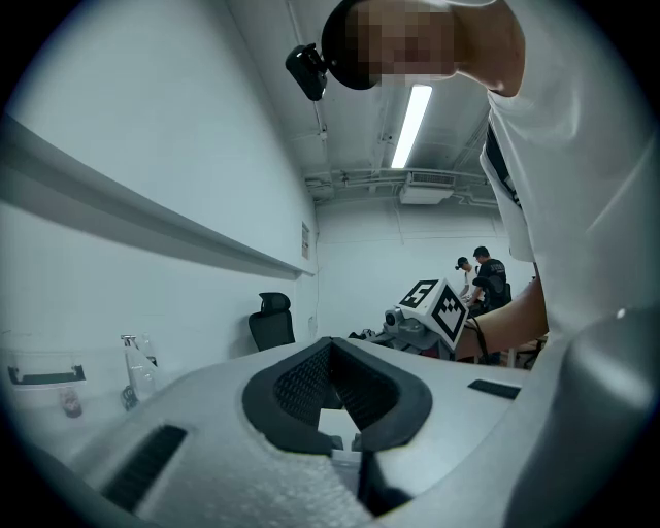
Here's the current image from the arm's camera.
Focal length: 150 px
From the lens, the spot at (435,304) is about 15.2 centimetres away.
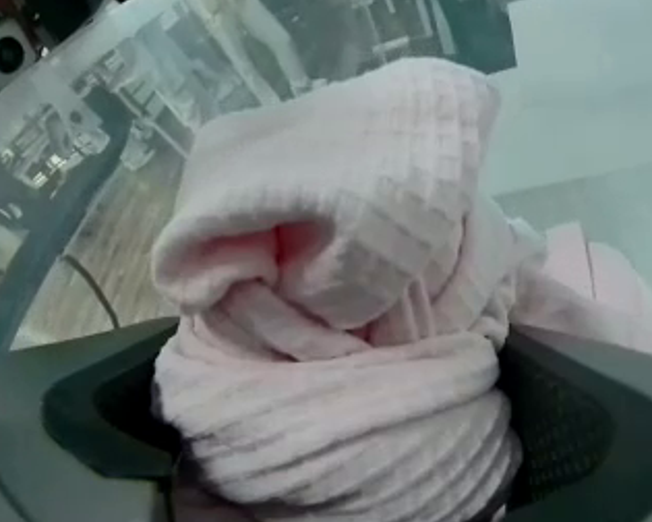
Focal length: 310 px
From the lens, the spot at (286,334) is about 6.8 centimetres away.
